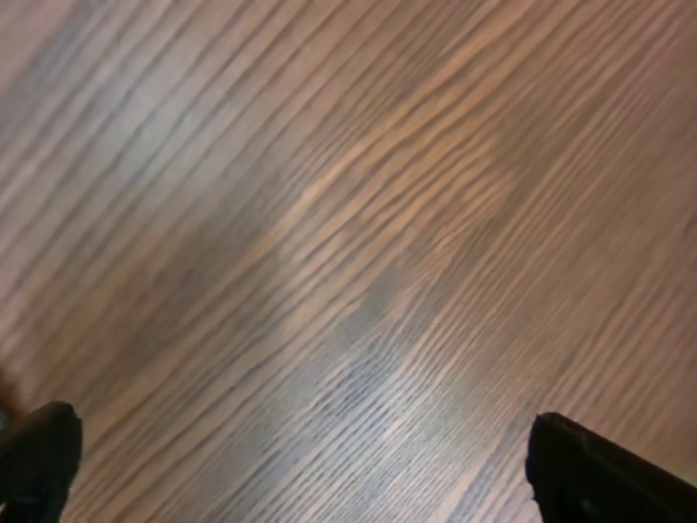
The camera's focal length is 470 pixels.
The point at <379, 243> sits 222 millimeters from the camera.
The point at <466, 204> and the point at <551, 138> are 57 millimeters apart.
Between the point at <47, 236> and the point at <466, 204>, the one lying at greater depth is the point at <466, 204>.
